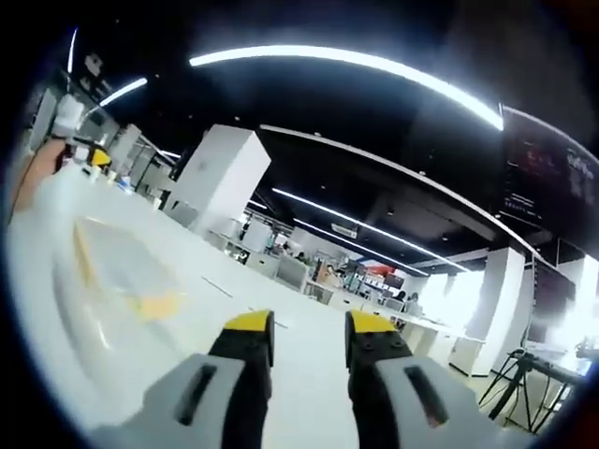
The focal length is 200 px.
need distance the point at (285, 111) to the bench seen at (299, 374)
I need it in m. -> Best guess: 3.19 m.
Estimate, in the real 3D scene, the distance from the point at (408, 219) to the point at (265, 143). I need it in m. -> They're about 3.43 m apart.
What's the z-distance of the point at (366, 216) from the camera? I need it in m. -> Estimated at 4.74 m.
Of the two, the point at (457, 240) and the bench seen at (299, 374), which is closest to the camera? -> The bench seen at (299, 374) is closer to the camera.
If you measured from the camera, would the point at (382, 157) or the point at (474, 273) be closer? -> The point at (382, 157).
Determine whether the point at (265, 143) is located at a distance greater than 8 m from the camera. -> no
